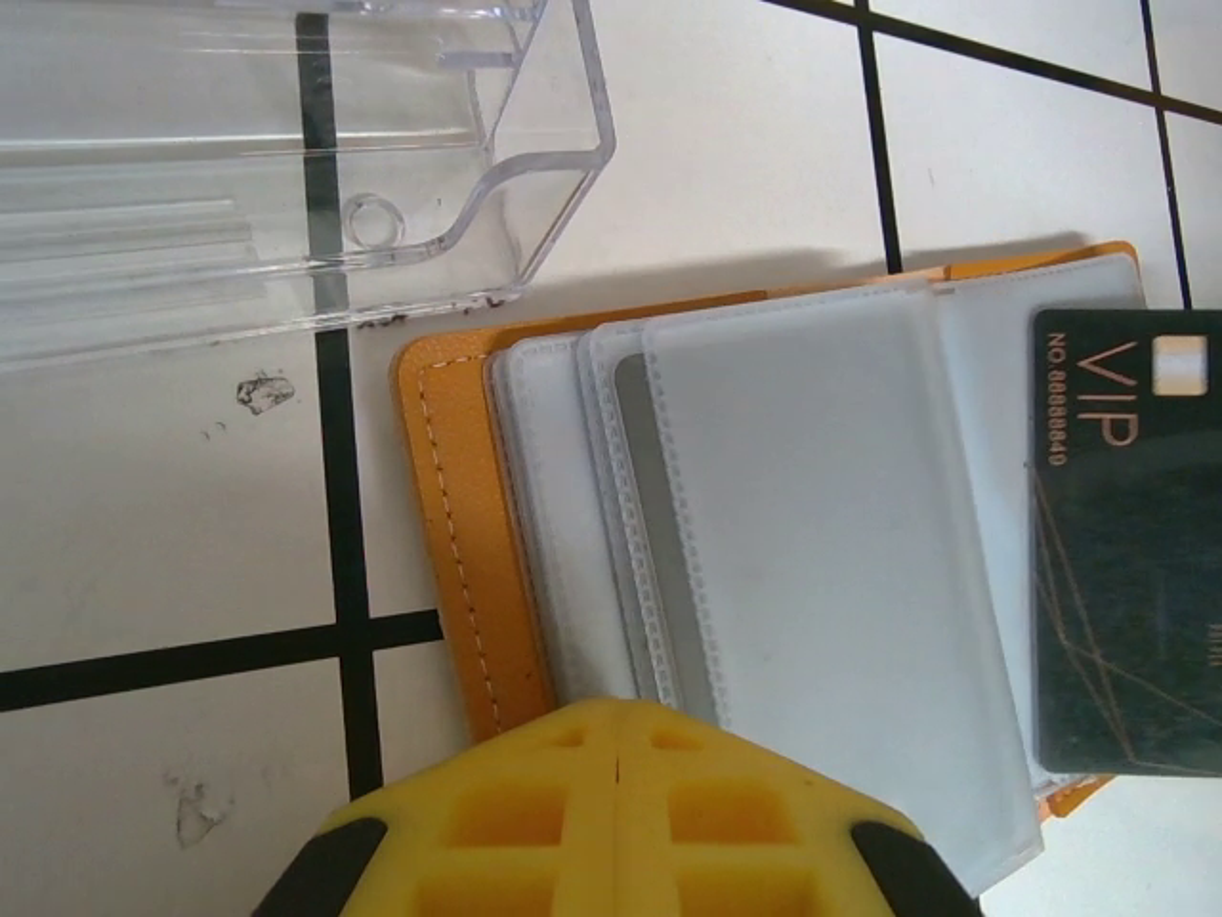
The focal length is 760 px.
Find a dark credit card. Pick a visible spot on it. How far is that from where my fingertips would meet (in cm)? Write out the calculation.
Where the fingertips would meet: pixel (618, 738), depth: about 9.4 cm
Dark credit card: pixel (1127, 554), depth: about 13.6 cm
Ahead = object depth - fingertip depth = 13.6 - 9.4 = 4.2 cm
Right of the fingertips: about 9.3 cm
Down from the fingertips: about -1.7 cm
Straight-line distance = sqrt(ahead^2 + right^2 + down^2) = sqrt(4.2^2 + 9.3^2 + (-1.7)^2) = 10.3 cm
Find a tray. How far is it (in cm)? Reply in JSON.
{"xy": [287, 172], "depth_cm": 9.2}
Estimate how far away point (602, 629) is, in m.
0.093
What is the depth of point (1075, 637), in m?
0.135
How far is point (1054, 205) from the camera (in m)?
0.163
